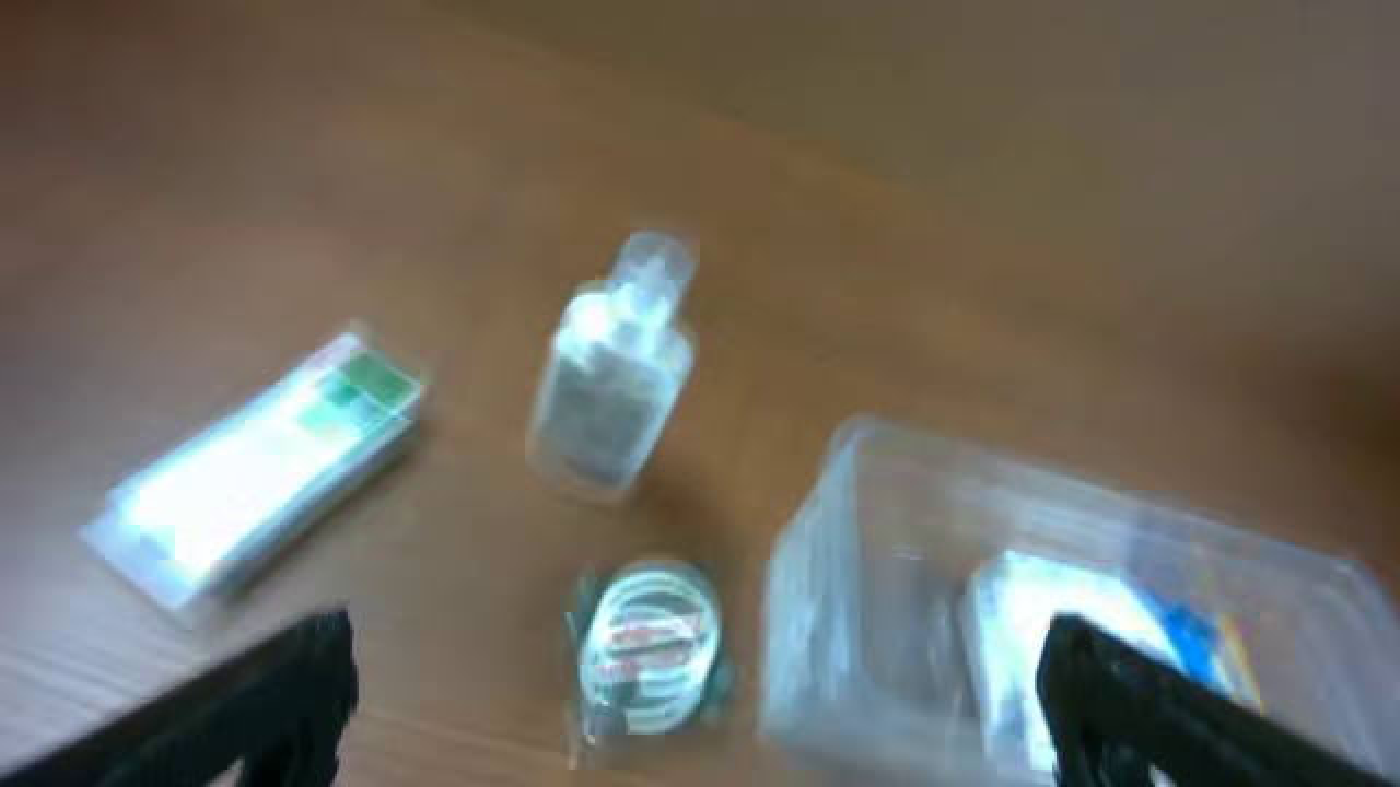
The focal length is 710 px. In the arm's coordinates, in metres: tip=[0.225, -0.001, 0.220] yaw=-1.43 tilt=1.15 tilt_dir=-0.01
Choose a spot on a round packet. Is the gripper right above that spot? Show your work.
Round packet: pixel (650, 641)
Where the gripper would land: below the image
Gap right in the image ≈ 0.047 m
Gap up in the image ≈ 0.075 m
Image right, in the arm's axes = (cos(yaw), sin(yaw)) = (cos(-1.43), sin(-1.43)) = (0.140, -0.990)
Image up, in the arm's axes = (-sin(yaw), cos(yaw)) = (0.990, 0.140)
Move = gap right * image right + gap up * image up = 0.047 * (0.140, -0.990) + 0.075 * (0.990, 0.140) = (0.081, -0.036) m
New position = tip + move = (0.225, -0.001) + (0.081, -0.036) = (0.306, -0.037) m
Length of the move = sqrt(0.081^2 + (-0.036)^2) = 0.089 m
Lined up (within 0.02 m)? 0.089 >= 0.02, so no
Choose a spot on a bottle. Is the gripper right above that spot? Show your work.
Bottle: pixel (609, 372)
Where the gripper would land: below the image
Gap right in the image ≈ 0.007 m
Gap up in the image ≈ 0.169 m
Image right, in the arm's axes = (cos(yaw), sin(yaw)) = (cos(-1.43), sin(-1.43)) = (0.140, -0.990)
Image up, in the arm's axes = (-sin(yaw), cos(yaw)) = (0.990, 0.140)
Move = gap right * image right + gap up * image up = 0.007 * (0.140, -0.990) + 0.169 * (0.990, 0.140) = (0.168, 0.017) m
New position = tip + move = (0.225, -0.001) + (0.168, 0.017) = (0.393, 0.016) m
Length of the move = sqrt(0.168^2 + 0.017^2) = 0.169 m
Lined up (within 0.02 m)? 0.169 >= 0.02, so no
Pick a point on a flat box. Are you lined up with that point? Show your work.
Flat box: pixel (252, 464)
Where the gripper would land: below the image
Gap right in the image ≈ -0.132 m
Gap up in the image ≈ 0.131 m
Image right, in the arm's axes = (cos(yaw), sin(yaw)) = (cos(-1.43), sin(-1.43)) = (0.140, -0.990)
Image up, in the arm's axes = (-sin(yaw), cos(yaw)) = (0.990, 0.140)
Move = gap right * image right + gap up * image up = -0.132 * (0.140, -0.990) + 0.131 * (0.990, 0.140) = (0.111, 0.149) m
New position = tip + move = (0.225, -0.001) + (0.111, 0.149) = (0.336, 0.148) m
Length of the move = sqrt(0.111^2 + 0.149^2) = 0.186 m
Lined up (within 0.02 m)? 0.186 >= 0.02, so no
